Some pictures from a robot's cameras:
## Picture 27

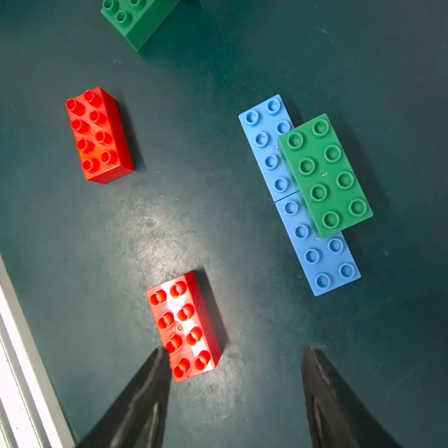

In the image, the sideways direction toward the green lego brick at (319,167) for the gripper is right.
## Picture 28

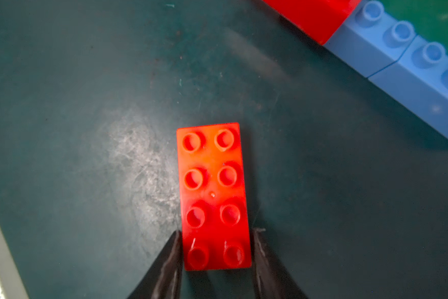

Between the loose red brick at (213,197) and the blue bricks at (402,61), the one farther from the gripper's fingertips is the blue bricks.
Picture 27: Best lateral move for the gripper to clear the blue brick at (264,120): left.
